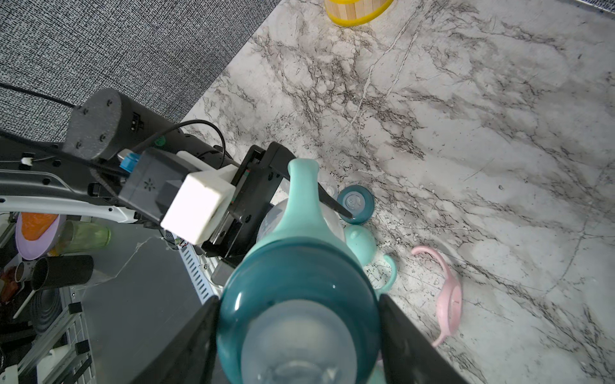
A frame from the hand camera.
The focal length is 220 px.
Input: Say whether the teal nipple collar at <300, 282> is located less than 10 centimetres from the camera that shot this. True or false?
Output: true
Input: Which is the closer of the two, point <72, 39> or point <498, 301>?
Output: Point <498, 301>, by the look of it.
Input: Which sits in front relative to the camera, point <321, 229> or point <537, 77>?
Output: Should be point <321, 229>.
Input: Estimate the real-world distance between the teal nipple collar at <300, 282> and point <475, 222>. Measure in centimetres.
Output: About 37.7 centimetres apart.
